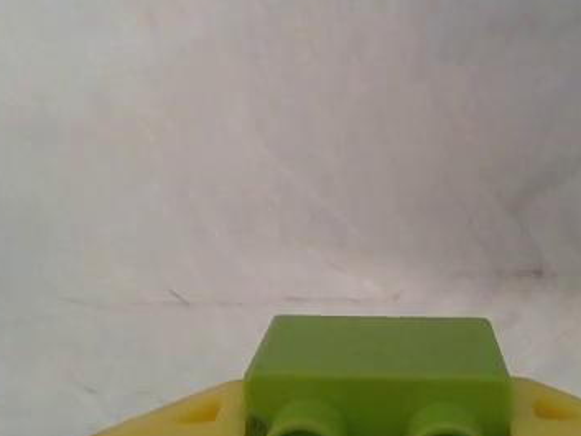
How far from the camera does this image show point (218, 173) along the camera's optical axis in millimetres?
184

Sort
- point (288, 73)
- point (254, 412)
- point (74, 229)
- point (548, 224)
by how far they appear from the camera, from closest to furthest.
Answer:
point (254, 412) → point (548, 224) → point (288, 73) → point (74, 229)

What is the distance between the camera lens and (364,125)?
170 millimetres

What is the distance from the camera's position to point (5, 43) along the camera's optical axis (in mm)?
208

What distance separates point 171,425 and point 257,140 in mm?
110

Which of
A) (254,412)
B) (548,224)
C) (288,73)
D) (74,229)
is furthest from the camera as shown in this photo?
(74,229)

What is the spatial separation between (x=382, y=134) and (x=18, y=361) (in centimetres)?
12.9

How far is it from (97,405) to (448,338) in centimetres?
14.3

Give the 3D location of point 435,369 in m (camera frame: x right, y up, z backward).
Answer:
(0.016, -0.017, -0.073)

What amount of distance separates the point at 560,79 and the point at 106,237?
0.439 feet

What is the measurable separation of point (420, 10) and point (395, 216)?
55 mm

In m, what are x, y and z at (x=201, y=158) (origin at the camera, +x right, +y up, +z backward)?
(-0.025, 0.017, -0.186)

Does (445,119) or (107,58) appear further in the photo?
(107,58)

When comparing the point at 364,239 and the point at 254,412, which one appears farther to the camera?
the point at 364,239

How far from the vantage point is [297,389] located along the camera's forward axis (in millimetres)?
74

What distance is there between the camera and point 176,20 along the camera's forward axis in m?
0.188

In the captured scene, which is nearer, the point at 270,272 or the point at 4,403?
the point at 270,272

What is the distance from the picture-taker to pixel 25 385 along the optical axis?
0.206 m

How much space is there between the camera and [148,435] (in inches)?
3.09

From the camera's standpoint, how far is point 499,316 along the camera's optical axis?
15.9cm

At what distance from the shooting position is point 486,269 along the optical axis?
16.0 cm

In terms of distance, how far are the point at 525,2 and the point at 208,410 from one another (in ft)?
0.415

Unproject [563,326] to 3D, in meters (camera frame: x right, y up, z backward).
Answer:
(0.067, -0.027, -0.153)
